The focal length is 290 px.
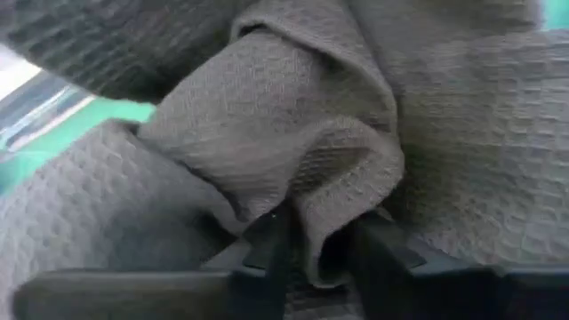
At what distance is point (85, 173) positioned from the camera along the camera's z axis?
0.078m

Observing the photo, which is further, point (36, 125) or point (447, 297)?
point (36, 125)

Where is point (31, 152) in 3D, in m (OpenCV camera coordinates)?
(-0.183, -0.008, 0.203)

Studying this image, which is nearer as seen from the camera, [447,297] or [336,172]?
[447,297]

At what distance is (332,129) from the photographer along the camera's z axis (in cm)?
8.0

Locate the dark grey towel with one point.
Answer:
[293,169]

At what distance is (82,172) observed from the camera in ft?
0.255

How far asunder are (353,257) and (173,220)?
0.055 m

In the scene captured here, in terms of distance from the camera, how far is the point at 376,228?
7.8cm

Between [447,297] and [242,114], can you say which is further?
[242,114]

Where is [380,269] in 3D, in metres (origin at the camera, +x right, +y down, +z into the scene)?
(0.023, 0.026, 0.070)

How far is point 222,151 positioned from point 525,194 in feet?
0.284

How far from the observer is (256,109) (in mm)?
86

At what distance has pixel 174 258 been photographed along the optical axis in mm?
86

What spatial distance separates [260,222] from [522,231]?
2.88 inches

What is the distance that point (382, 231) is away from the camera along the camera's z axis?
0.248ft

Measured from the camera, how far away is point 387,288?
2.61 inches

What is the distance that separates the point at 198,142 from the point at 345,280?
0.199 feet
